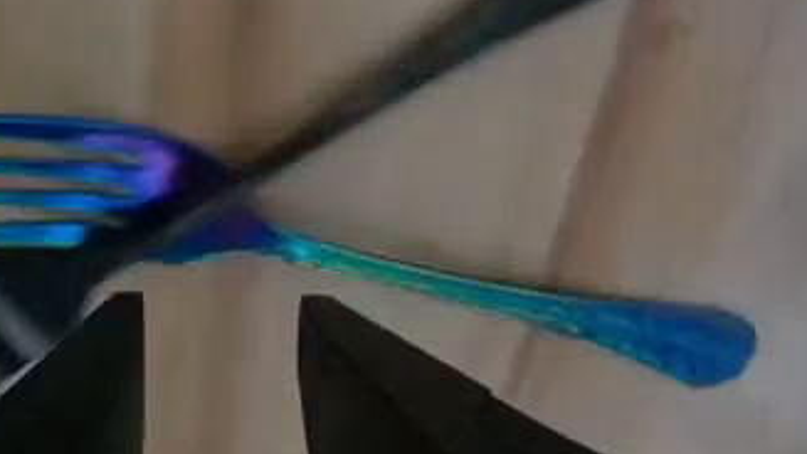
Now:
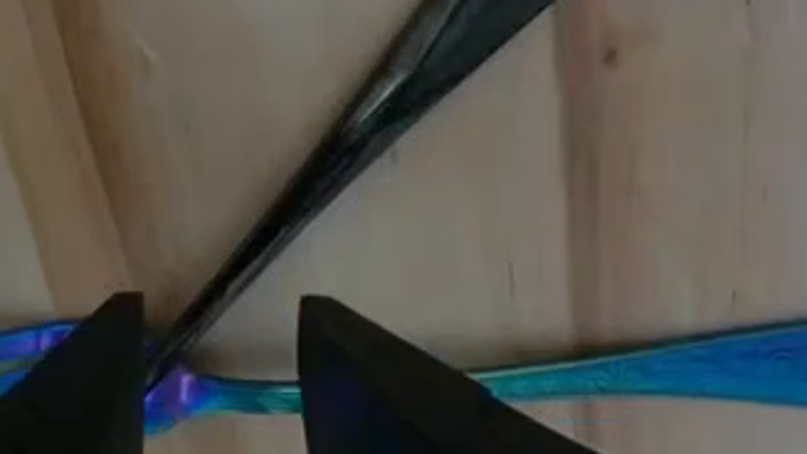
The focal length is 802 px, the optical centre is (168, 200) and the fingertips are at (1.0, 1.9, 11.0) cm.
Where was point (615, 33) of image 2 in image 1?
[671, 23]
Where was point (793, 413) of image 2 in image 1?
[673, 383]
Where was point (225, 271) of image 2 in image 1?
[290, 142]
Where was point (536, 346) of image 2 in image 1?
[518, 273]
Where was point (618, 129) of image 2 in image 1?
[642, 107]
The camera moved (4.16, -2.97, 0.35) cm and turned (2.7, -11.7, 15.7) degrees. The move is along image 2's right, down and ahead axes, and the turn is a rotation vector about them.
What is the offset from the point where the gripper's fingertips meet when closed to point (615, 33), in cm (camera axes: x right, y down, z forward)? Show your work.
Match in image 1: (671, 23)
Lens distortion: small
Without the rotation = (671, 23) rotated by (-2.7, 11.7, -15.7) degrees = (847, -136)
Parallax in x = 847 - 615 = 232 px
Pixels from centre = 847 - 168 = 679 px
Depth = (focal length * move right - pixels from centre * move ahead) / parallax = (802 * 4.16 - 679 * 0.35) / 232 = (3336.32 - 237.65) / 232 = 3098.67 / 232 = 13.4 cm
Right of the camera = (x - centre x) * depth / focal length = (615 - 168) * 13.4 / 802 = 7.5 cm
Down from the camera = (y - centre y) * depth / focal length = (33 - 200) * 13.4 / 802 = -2.8 cm
From the fingertips = (right, down, depth) - fingertips = (7.5, -2.8, 13.4) - (1.0, 1.9, 11.0) = (6.5, -4.7, 2.4) cm
Between the fingers? no
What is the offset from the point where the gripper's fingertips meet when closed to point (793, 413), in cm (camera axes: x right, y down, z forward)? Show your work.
Match in image 1: (673, 383)
Lens distortion: small
Without the rotation = (673, 383) rotated by (-2.7, 11.7, -15.7) degrees = (990, 263)
Parallax in x = 990 - 793 = 197 px
Pixels from centre = 990 - 168 = 822 px
Depth = (focal length * move right - pixels from centre * move ahead) / parallax = (802 * 4.16 - 822 * 0.35) / 197 = (3336.32 - 287.7) / 197 = 3048.62 / 197 = 15.5 cm
Right of the camera: about 12.3 cm
Down from the camera: about 4.2 cm
From the fingertips = (right, down, depth) - fingertips = (12.3, 4.2, 15.5) - (1.0, 1.9, 11.0) = (11.3, 2.3, 4.5) cm
Between the fingers? no
